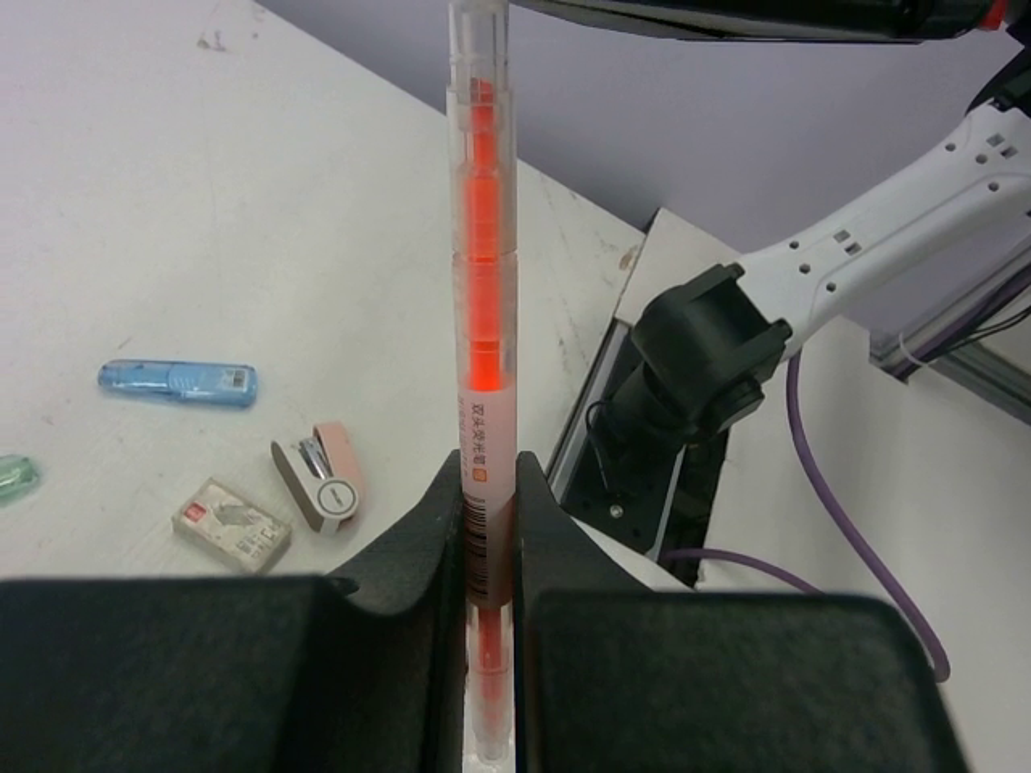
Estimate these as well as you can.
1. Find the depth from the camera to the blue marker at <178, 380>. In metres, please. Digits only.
0.371
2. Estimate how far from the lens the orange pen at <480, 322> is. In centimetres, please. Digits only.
10.0
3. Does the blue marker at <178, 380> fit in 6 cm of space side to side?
yes
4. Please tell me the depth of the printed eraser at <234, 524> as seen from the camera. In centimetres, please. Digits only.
33.6
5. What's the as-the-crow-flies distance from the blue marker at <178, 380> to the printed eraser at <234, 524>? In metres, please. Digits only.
0.099
